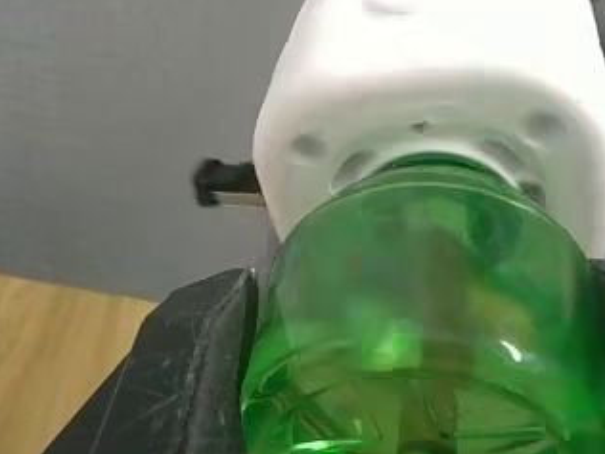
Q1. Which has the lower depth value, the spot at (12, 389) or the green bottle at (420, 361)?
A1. the green bottle at (420, 361)

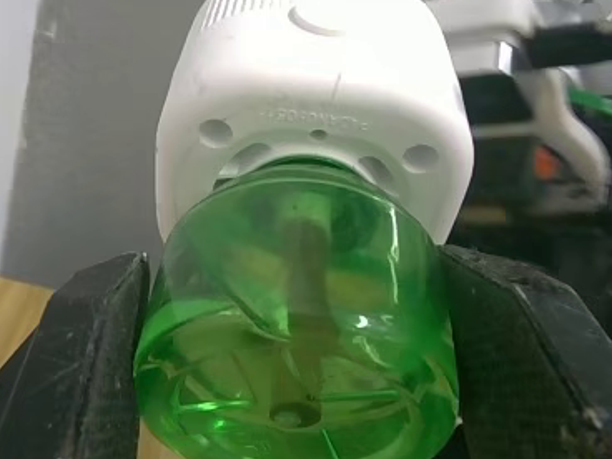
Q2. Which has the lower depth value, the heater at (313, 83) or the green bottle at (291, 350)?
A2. the green bottle

